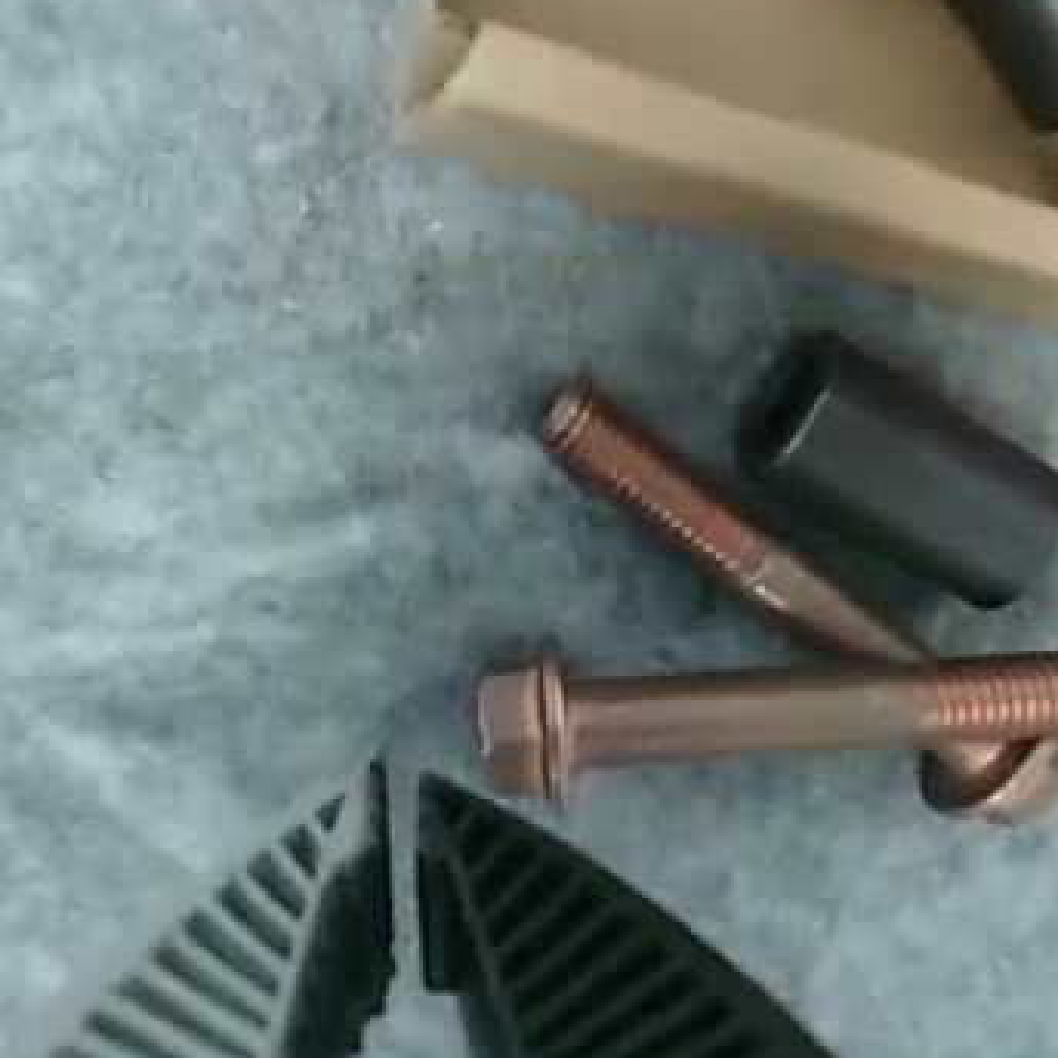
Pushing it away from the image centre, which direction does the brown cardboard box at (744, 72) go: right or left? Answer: Right.
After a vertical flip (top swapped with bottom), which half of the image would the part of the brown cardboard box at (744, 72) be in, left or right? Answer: Right.
